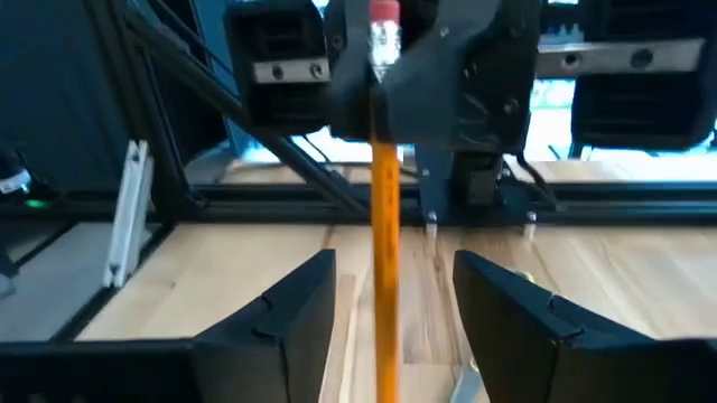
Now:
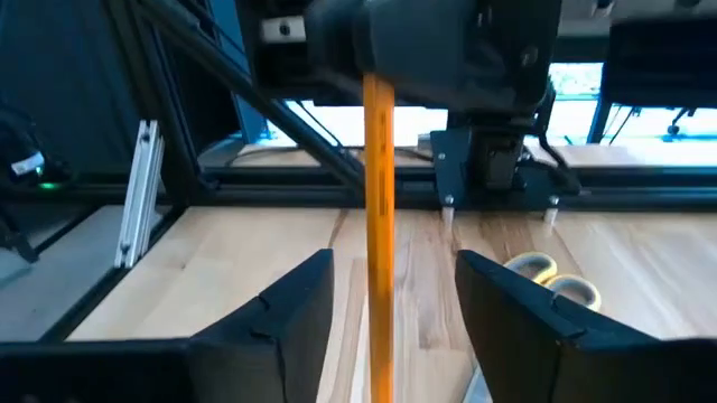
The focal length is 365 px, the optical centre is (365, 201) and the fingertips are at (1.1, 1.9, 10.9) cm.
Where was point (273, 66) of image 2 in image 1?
[267, 104]
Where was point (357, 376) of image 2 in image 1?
[344, 390]
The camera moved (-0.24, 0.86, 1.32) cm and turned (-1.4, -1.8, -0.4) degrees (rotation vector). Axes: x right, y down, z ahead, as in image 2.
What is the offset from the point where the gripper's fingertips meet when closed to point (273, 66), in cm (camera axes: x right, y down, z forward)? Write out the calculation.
Match in image 1: (267, 104)
Lens distortion: small
Corrected for the turn = (267, 104) rotated by (1.4, 1.8, 0.4) degrees = (279, 95)
Shift in y = 95 - 66 = 29 px
Pixels from centre = 95 - 201 = -106 px
Depth = (focal length * move down - pixels from centre * move ahead) / shift = (365 * 0.86 - (-106) * 1.32) / 29 = (313.9 - (-139.92)) / 29 = 453.82 / 29 = 15.6 cm
Right of the camera = (x - centre x) * depth / focal length = (273 - 365) * 15.6 / 365 = -3.9 cm
Down from the camera = (y - centre y) * depth / focal length = (66 - 201) * 15.6 / 365 = -5.8 cm
Offset = (right, down, depth) - fingertips = (-3.9, -5.8, 15.6) - (1.1, 1.9, 10.9) = (-5.0, -7.7, 4.7) cm
If I closed now, would that point be between the fingertips? no
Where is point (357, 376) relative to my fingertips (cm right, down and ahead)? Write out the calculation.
Match in image 1: (344, 390)
Lens distortion: small
Corrected for the turn = (344, 390) rotated by (1.4, 1.8, 0.4) degrees = (354, 378)
Shift in x = 354 - 357 = -3 px, too small to triangulate
Depth ≈ 24.1 cm
Right of the camera = (x - centre x) * depth / focal length = (357 - 365) * 24.1 / 365 = -0.5 cm
Down from the camera = (y - centre y) * depth / focal length = (376 - 201) * 24.1 / 365 = 11.6 cm
Offset = (right, down, depth) - fingertips = (-0.5, 11.6, 24.1) - (1.1, 1.9, 10.9) = (-1.6, 9.7, 13.2) cm
If I closed now, would that point be between the fingertips? no
